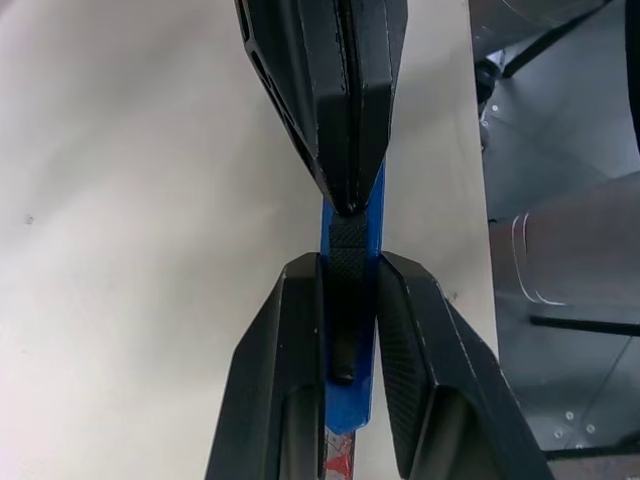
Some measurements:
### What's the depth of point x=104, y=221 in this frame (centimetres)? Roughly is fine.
About 12 cm

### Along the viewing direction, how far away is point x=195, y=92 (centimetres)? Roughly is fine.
About 12 cm

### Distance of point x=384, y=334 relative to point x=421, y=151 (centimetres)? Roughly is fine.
About 5 cm

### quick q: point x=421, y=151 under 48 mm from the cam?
No

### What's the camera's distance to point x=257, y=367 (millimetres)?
About 64 mm

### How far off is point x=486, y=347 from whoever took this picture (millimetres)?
About 65 mm

